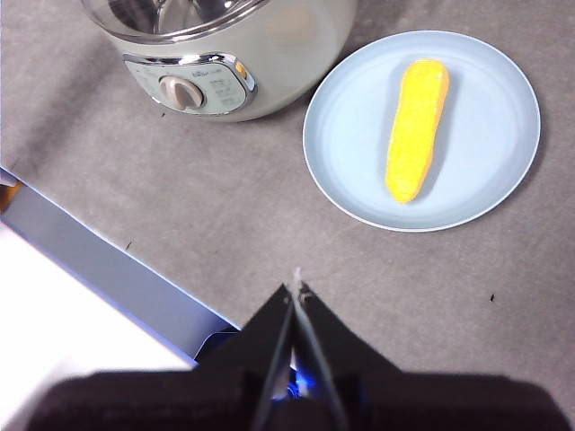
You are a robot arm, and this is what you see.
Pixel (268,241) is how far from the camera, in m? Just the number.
0.386
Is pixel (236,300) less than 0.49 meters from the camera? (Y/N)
Y.
